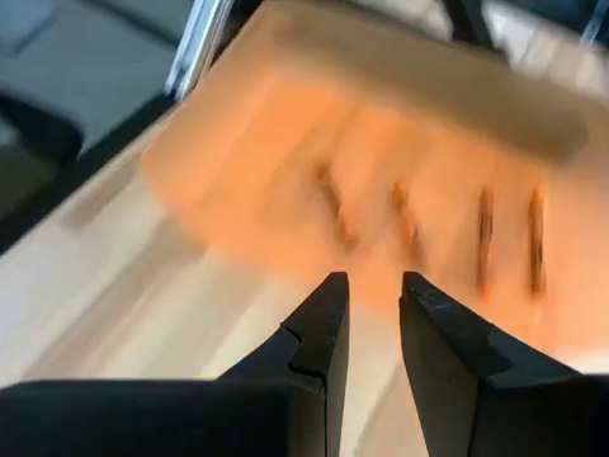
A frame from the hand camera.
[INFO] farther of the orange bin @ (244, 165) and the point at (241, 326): The orange bin @ (244, 165).
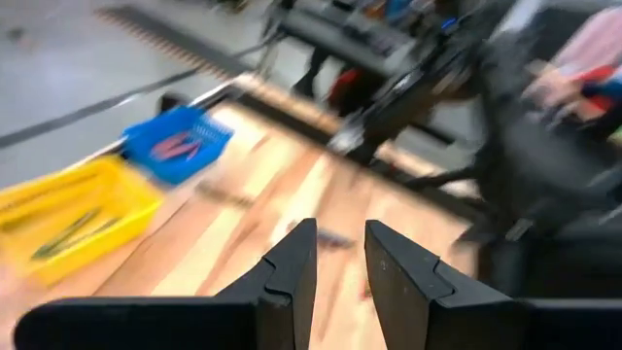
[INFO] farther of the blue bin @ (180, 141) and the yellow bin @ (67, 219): The blue bin.
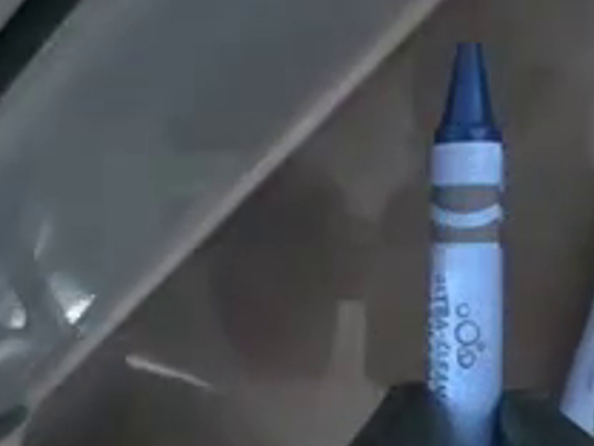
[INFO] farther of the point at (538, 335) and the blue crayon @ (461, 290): The point at (538, 335).
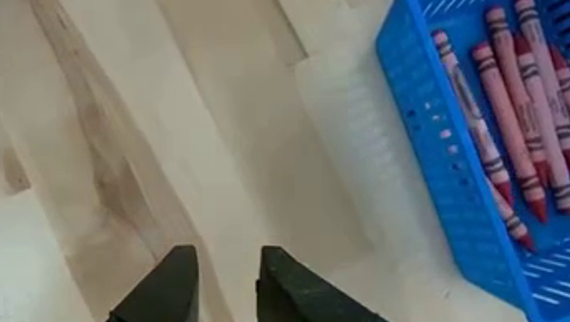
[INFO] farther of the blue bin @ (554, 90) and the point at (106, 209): The blue bin @ (554, 90).
